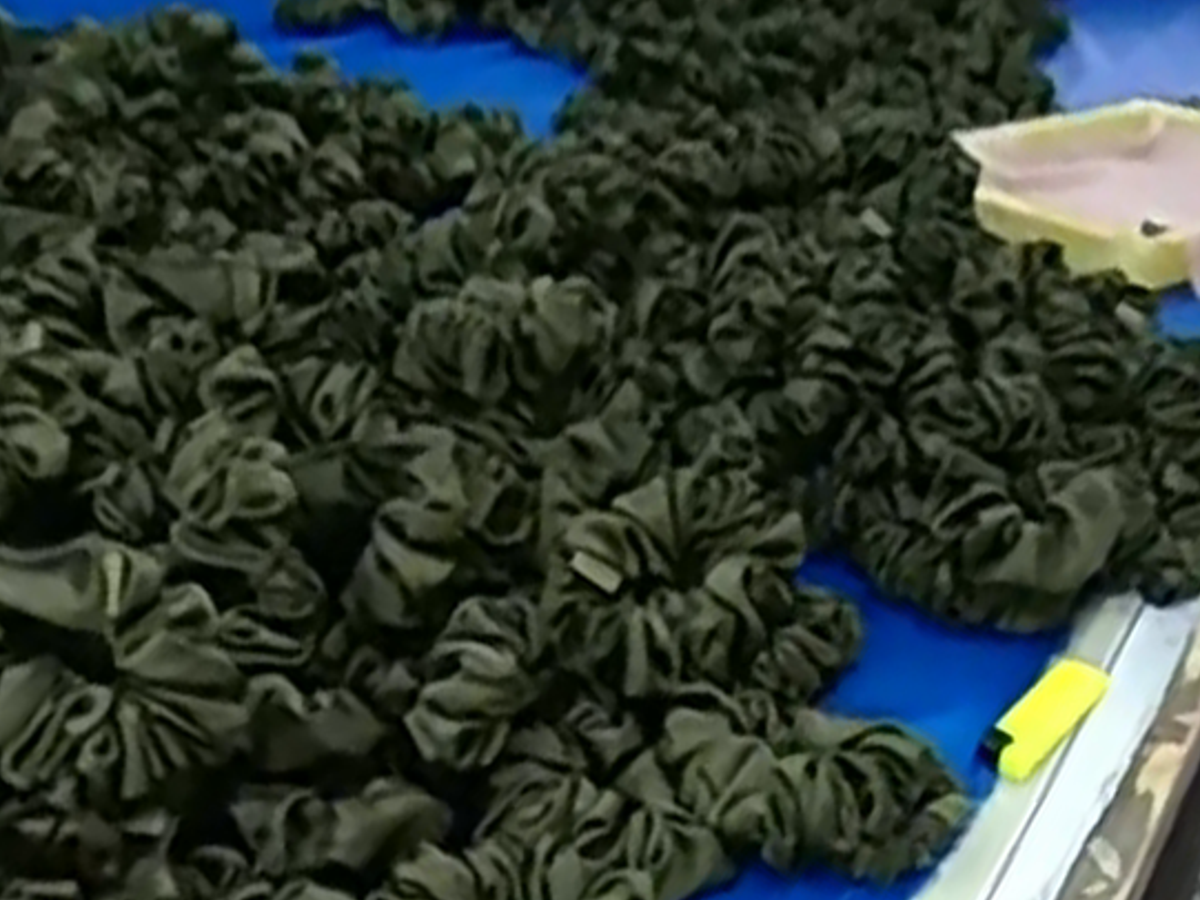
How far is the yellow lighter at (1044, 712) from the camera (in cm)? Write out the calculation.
Edge pixels: (1094, 665), (997, 772)
Physical span ≈ 5.7 cm
Apparent span = √((1094 − 997)² + (772 − 665)²) = 144 px
Focal length ≈ 1730 px
Distance = focal length × physical span ÷ apparent span = 1730 × 5.7 ÷ 144 = 68.5 cm
